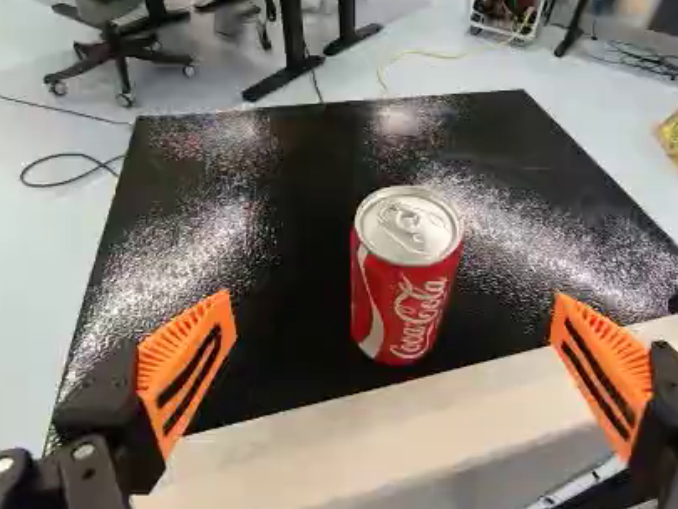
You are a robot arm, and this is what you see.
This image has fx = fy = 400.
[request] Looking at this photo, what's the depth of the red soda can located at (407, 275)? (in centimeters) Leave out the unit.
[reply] 19.1
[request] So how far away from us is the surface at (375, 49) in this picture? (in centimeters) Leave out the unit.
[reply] 239.8
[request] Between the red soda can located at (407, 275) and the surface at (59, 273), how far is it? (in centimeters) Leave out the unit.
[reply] 137.6
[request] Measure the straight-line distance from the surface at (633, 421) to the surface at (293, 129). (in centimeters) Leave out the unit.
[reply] 39.8
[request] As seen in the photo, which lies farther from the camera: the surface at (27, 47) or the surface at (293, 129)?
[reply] surface at (27, 47)
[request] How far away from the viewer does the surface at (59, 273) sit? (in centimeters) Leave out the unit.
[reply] 128.2
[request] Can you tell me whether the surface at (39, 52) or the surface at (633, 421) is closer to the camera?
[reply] surface at (633, 421)
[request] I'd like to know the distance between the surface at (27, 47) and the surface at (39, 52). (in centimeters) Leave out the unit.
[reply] 10.3
